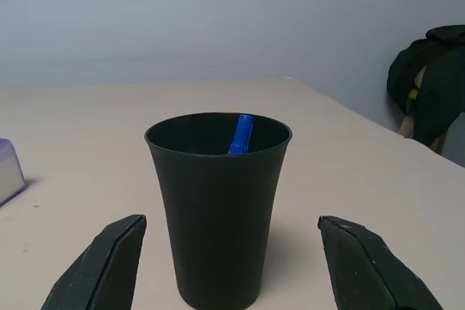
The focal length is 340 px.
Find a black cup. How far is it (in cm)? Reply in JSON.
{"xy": [218, 215], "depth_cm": 17.5}
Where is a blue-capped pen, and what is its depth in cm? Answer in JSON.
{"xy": [243, 134], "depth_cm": 21.1}
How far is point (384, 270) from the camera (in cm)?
8.6
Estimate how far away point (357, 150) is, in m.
0.467
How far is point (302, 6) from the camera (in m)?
1.121
